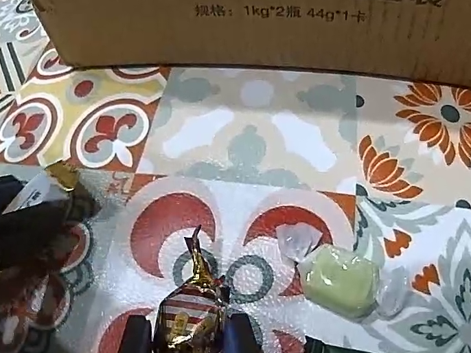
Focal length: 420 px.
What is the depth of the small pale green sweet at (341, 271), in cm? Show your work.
Physical size ≈ 2.1 cm
Endpoints: (323, 306), (353, 251)
Apparent size = √((353 − 323)² + (306 − 251)²) = 63 px
Depth = focal length × physical size / apparent size = 420 × 2.1 / 63 = 14.0 cm
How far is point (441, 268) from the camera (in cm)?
13.2
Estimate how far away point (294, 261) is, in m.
0.144
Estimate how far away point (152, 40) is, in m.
0.189
